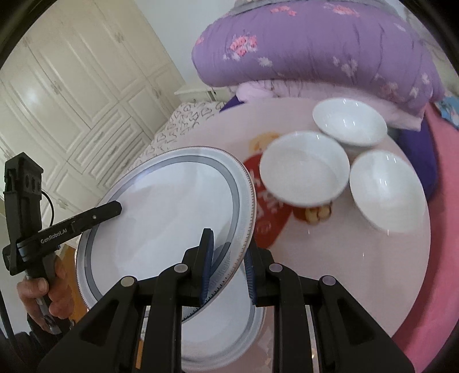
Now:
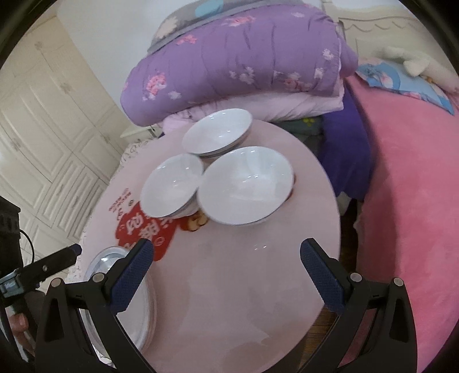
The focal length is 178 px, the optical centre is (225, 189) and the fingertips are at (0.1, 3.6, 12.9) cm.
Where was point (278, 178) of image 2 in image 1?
[413, 196]
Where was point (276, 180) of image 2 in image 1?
[411, 197]
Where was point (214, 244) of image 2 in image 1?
[346, 245]
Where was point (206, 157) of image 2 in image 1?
[347, 145]
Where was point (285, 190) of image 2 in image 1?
[422, 209]
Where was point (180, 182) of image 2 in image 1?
[308, 164]
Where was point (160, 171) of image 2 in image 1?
[286, 145]
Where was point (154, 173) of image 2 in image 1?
[277, 144]
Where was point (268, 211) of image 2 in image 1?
[415, 225]
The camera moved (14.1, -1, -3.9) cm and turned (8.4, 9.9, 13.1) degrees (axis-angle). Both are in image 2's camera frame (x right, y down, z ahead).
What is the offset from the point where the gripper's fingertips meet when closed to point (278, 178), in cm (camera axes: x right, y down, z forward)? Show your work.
Match in image 1: (413, 196)
Lens distortion: too large to triangulate
Depth by eye: about 21.5 cm
Right of the camera: about 6.6 cm
Down from the camera: about -1.4 cm
Offset = (right, down, depth) - fingertips = (6.6, -1.4, 21.5) - (0.1, 3.6, 12.9) = (6.5, -5.0, 8.6) cm
Between the fingers? no
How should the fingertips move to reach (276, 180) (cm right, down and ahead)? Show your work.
Match in image 1: (411, 197)
Lens distortion: too large to triangulate
Depth by eye: about 22.1 cm
Right of the camera: about 6.5 cm
Down from the camera: about -1.2 cm
Offset = (right, down, depth) - fingertips = (6.5, -1.2, 22.1) - (0.1, 3.6, 12.9) = (6.4, -4.8, 9.2) cm
Between the fingers? no
